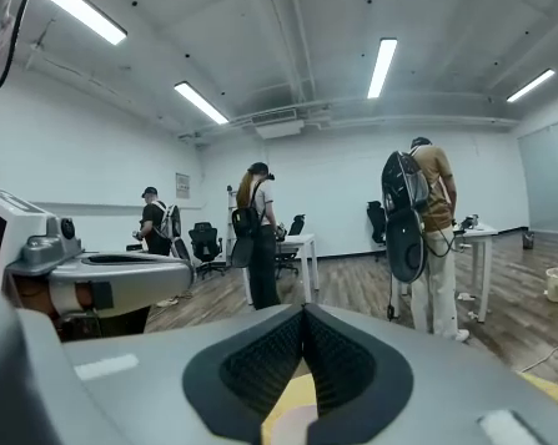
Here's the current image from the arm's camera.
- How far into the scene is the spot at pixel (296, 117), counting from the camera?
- 125.9 in
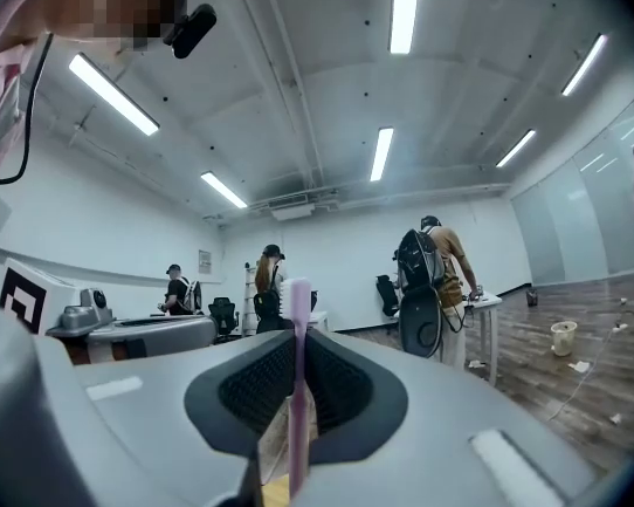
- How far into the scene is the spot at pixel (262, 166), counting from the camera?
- 118.2 in
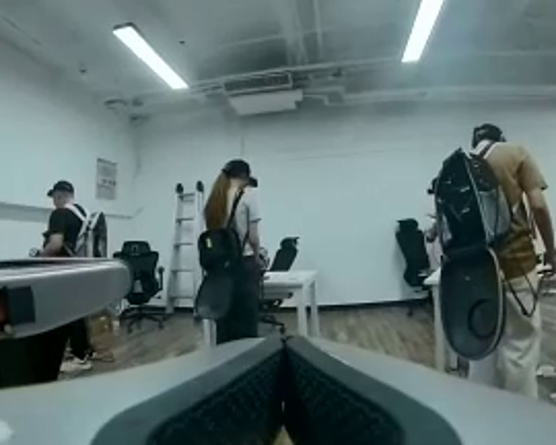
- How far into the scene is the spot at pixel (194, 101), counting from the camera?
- 175.4 in
